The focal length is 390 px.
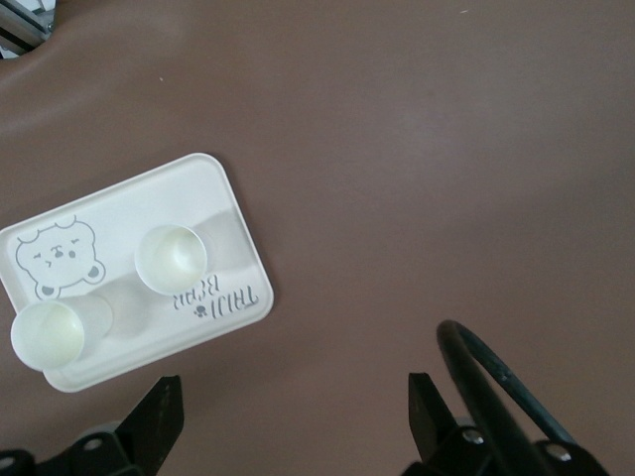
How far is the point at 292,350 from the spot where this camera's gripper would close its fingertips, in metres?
0.336

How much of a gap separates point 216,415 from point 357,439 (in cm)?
18.5

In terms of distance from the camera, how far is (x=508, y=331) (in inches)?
19.27

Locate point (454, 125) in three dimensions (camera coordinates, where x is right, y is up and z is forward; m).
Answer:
(0.168, 0.142, 0.475)

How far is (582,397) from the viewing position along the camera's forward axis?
0.495m

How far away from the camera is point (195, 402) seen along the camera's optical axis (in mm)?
489

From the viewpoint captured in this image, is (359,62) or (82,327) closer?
(82,327)

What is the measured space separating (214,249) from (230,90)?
0.646 ft

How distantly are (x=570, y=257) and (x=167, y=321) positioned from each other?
0.518 m

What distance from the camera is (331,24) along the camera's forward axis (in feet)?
1.532

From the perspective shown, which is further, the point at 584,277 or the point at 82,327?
the point at 584,277

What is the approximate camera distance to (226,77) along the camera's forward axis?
46.9 centimetres

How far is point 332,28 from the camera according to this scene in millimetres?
467

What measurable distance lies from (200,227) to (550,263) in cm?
44.4

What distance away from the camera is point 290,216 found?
48.0cm

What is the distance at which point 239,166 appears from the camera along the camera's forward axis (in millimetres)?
476

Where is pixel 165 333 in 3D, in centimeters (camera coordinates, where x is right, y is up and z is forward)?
(-19.5, -11.9, 48.3)

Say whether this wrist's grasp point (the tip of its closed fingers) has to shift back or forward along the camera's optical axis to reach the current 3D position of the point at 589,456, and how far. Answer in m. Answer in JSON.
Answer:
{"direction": "back", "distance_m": 0.070}

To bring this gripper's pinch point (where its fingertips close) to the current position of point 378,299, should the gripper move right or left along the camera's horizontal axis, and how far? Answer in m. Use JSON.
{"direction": "right", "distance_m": 0.085}

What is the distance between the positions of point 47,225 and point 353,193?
38.4 cm

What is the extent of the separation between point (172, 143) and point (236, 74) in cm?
11.6

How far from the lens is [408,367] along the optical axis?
1.610 feet

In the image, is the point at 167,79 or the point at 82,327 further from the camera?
the point at 167,79

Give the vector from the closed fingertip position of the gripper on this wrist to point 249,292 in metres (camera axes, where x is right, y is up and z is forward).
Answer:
(-0.077, -0.006, 0.317)

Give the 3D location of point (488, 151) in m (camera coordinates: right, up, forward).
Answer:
(0.211, 0.110, 0.477)
